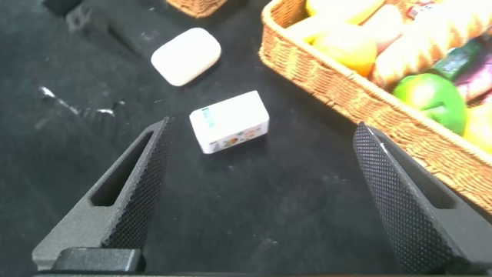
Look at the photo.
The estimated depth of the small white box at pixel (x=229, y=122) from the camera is 0.275m.
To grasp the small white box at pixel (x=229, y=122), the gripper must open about 0.052m.
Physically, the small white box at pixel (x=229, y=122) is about 0.083m in length.
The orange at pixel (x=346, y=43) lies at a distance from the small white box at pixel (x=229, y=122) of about 0.158m.
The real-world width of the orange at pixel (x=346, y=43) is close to 0.063m.
